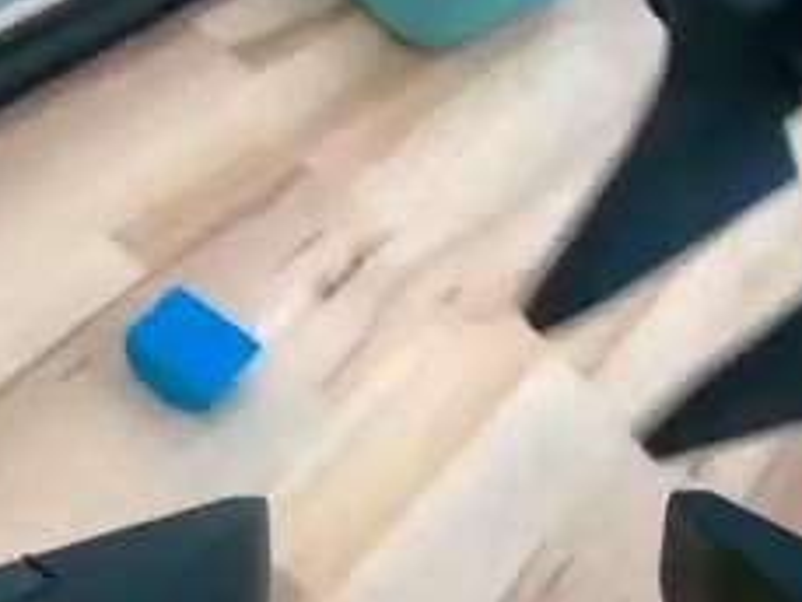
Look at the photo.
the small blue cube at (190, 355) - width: 4.0 centimeters
